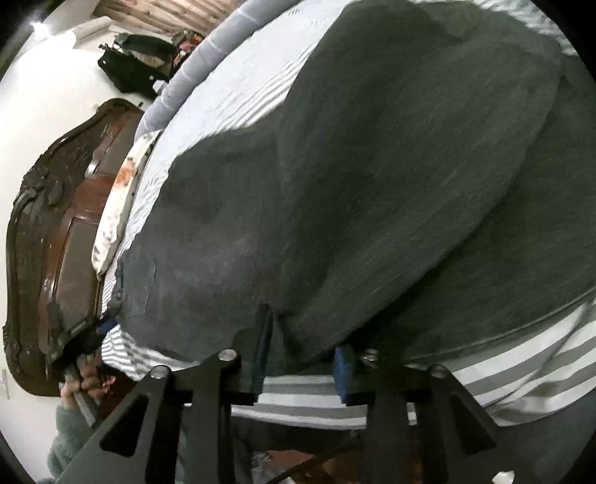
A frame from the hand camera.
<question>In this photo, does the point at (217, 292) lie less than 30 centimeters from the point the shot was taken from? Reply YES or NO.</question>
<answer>YES</answer>
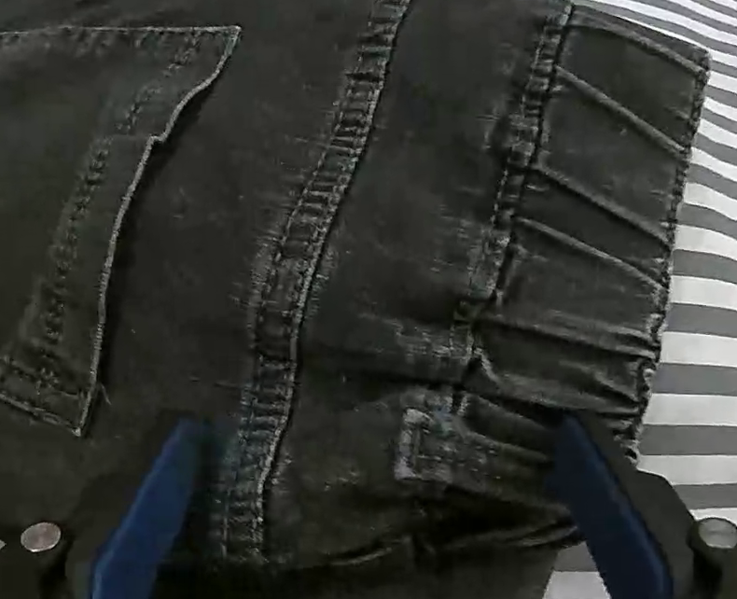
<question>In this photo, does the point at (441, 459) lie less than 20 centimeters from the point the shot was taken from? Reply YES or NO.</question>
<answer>YES</answer>
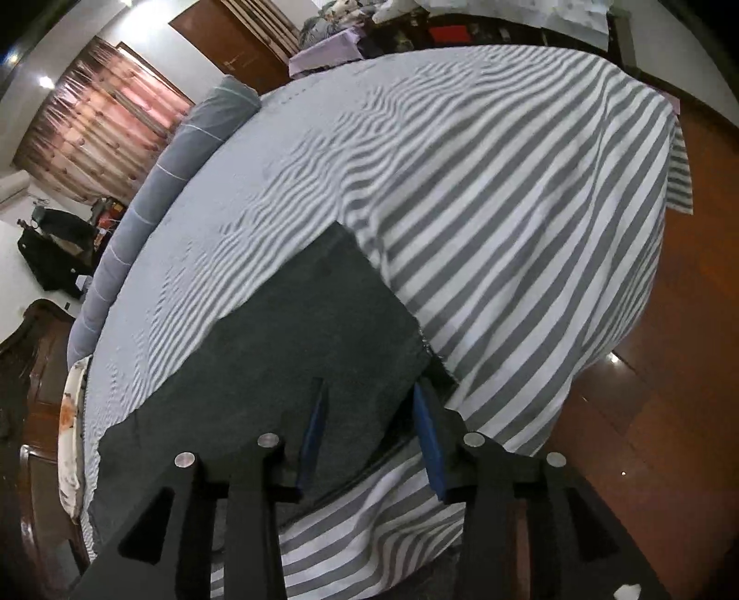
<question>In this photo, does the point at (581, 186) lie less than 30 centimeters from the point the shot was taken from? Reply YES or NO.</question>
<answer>YES</answer>
